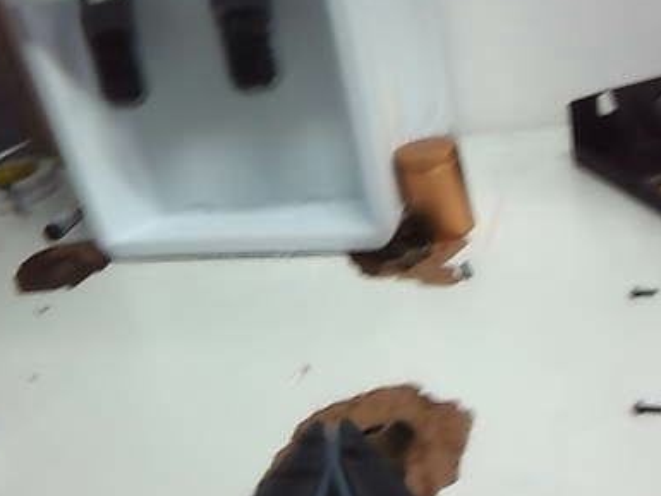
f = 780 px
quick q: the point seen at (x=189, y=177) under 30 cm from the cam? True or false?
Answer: False
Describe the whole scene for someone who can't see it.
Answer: A blurry, tilted view shows a white surface with an open white box-like container near the top, with two dark cylindrical shapes in it. A copper-coloured cylinder stands beside the container, and irregular brown patches and a few small dark bits are scattered around. Dark gripper tips reach in from the bottom edge, and a black object sits at the right.
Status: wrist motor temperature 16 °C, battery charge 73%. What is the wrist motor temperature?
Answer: 16 °C
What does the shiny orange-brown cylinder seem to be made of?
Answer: Metal, perhaps copper
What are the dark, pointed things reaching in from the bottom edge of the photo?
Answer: The gripper's fingers
